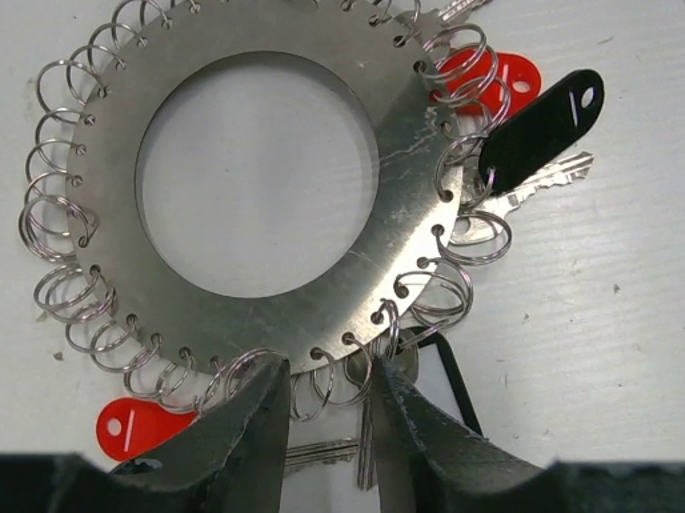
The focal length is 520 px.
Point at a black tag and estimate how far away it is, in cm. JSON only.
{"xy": [525, 141], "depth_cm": 16.3}
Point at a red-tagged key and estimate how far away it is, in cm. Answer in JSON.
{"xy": [516, 71], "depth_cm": 17.5}
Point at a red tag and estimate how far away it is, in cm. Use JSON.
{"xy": [135, 427], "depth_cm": 17.8}
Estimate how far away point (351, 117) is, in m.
0.181
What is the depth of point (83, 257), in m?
0.188
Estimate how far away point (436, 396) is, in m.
0.167
